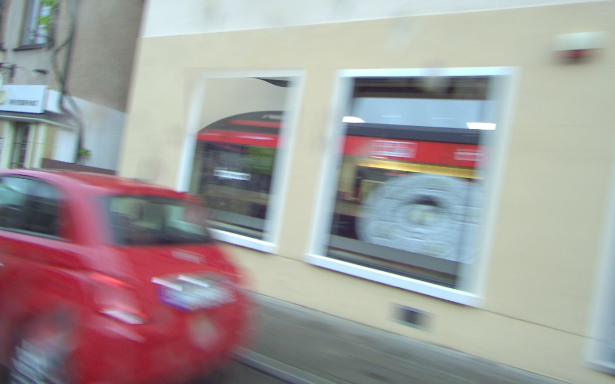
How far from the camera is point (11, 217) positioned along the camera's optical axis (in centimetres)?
288

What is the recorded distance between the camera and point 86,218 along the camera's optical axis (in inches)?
98.1

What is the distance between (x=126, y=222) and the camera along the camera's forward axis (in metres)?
2.72

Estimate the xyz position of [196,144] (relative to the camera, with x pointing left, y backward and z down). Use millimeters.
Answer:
(1933, -6969, -799)

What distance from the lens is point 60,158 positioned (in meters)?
9.68

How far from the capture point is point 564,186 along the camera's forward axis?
4.31 meters

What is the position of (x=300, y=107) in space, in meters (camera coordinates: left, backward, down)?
(0.11, -5.86, -1.18)

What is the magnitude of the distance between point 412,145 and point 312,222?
5.39ft

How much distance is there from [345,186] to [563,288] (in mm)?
11882

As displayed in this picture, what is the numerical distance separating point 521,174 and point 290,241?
2988 mm

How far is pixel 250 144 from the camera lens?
633 cm

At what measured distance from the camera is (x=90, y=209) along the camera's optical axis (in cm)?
254

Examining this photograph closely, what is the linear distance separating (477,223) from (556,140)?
3.78 feet

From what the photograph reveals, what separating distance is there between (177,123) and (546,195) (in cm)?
565

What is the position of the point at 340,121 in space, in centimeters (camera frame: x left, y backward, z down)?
(-45, -560, -92)

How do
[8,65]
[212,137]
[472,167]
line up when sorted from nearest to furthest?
[472,167], [212,137], [8,65]

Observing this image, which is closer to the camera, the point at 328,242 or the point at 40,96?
the point at 328,242

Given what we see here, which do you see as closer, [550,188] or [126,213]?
[126,213]

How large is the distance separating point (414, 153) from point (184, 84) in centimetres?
424

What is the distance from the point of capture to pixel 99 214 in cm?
260

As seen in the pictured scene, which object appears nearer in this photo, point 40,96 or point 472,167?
point 472,167

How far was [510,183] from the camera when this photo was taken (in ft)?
14.9

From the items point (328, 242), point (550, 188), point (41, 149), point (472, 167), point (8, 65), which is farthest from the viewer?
point (8, 65)
